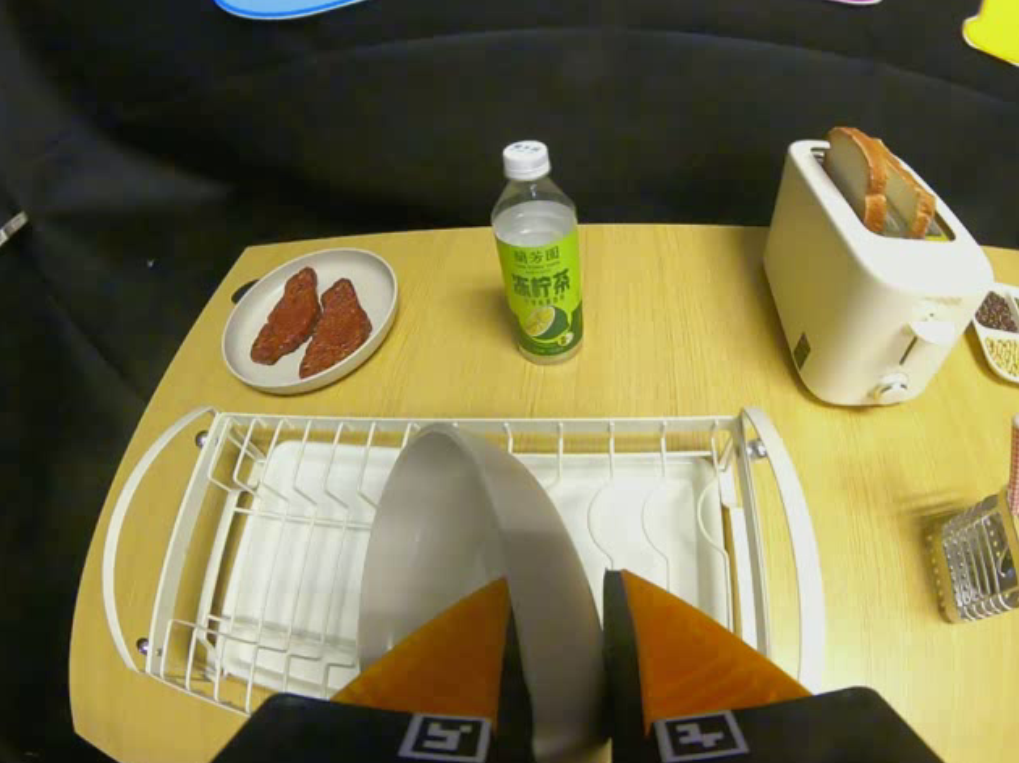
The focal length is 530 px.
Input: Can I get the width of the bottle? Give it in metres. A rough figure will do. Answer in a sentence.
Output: I'd say 0.06 metres.
